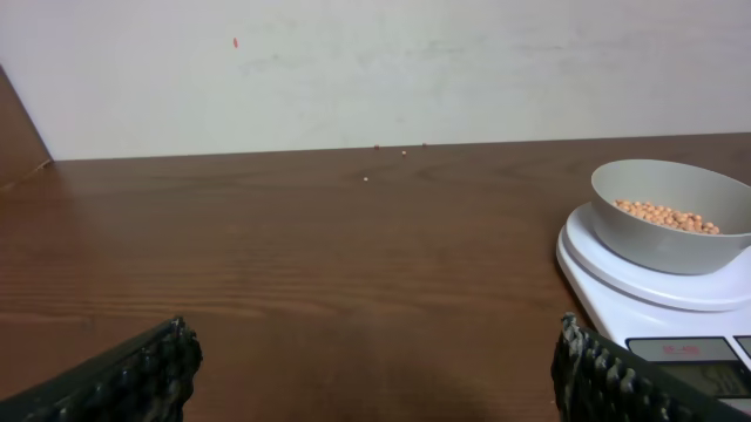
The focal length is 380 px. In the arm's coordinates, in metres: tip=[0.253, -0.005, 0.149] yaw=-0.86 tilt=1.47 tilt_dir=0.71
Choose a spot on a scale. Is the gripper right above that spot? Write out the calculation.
Scale: pixel (671, 315)
Spot straight below the gripper: below the picture
Gap right in the picture: about 0.202 m
Gap up in the picture: about 0.127 m
Picture right, in the arm's axes = (cos(yaw), sin(yaw)) = (cos(-0.86), sin(-0.86)) = (0.652, -0.758)
Picture up, in the arm's axes = (-sin(yaw), cos(yaw)) = (0.758, 0.652)
Move = gap right * picture right + gap up * picture up = 0.202 * (0.652, -0.758) + 0.127 * (0.758, 0.652) = (0.228, -0.070) m
New position = tip + move = (0.253, -0.005) + (0.228, -0.070) = (0.481, -0.075) m
Distance to move = sqrt(0.228^2 + (-0.070)^2) = 0.239 m
Lined up (within 0.02 m)? 0.239 >= 0.02, so no
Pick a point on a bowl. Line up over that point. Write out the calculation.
Bowl: pixel (682, 186)
Spot straight below the gripper: below the picture
Gap right in the picture: about 0.263 m
Gap up in the picture: about 0.232 m
Picture right, in the arm's axes = (cos(yaw), sin(yaw)) = (cos(-0.86), sin(-0.86)) = (0.652, -0.758)
Picture up, in the arm's axes = (-sin(yaw), cos(yaw)) = (0.758, 0.652)
Move = gap right * picture right + gap up * picture up = 0.263 * (0.652, -0.758) + 0.232 * (0.758, 0.652) = (0.347, -0.048) m
New position = tip + move = (0.253, -0.005) + (0.347, -0.048) = (0.600, -0.053) m
Distance to move = sqrt(0.347^2 + (-0.048)^2) = 0.350 m
Lined up to begin with (within 0.02 m)? 0.350 >= 0.02, so no
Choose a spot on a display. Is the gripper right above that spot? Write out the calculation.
Display: pixel (716, 379)
Spot straight below the gripper: below the picture
Gap right in the picture: about 0.201 m
Gap up in the picture: about 0.082 m
Picture right, in the arm's axes = (cos(yaw), sin(yaw)) = (cos(-0.86), sin(-0.86)) = (0.652, -0.758)
Picture up, in the arm's axes = (-sin(yaw), cos(yaw)) = (0.758, 0.652)
Move = gap right * picture right + gap up * picture up = 0.201 * (0.652, -0.758) + 0.082 * (0.758, 0.652) = (0.193, -0.099) m
New position = tip + move = (0.253, -0.005) + (0.193, -0.099) = (0.446, -0.104) m
Distance to move = sqrt(0.193^2 + (-0.099)^2) = 0.217 m
Lined up (within 0.02 m)? 0.217 >= 0.02, so no
